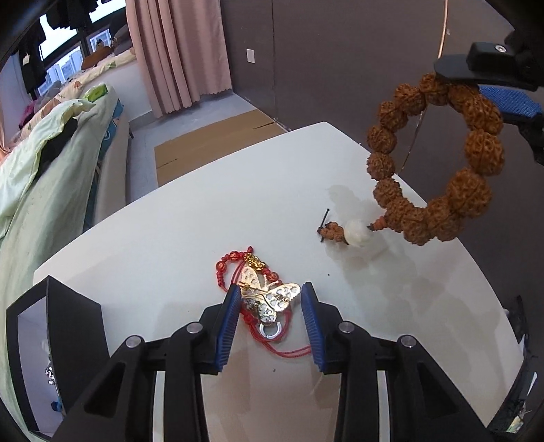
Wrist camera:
Input: If you stretched a string from the surface at x=253, y=299 straight to the surface at x=428, y=193, how long would it be? A rough figure will do.
Output: Approx. 576 millimeters.
Input: closest to cam between the surface at x=428, y=193 and the surface at x=164, y=244?
Output: The surface at x=164, y=244.
Input: Check whether the surface at x=199, y=94 lies at a greater depth than the surface at x=194, y=209. True or false?
Output: True.
Input: Camera-to-surface at x=101, y=178 range? A rough figure will do.
Output: Approx. 526 millimeters.
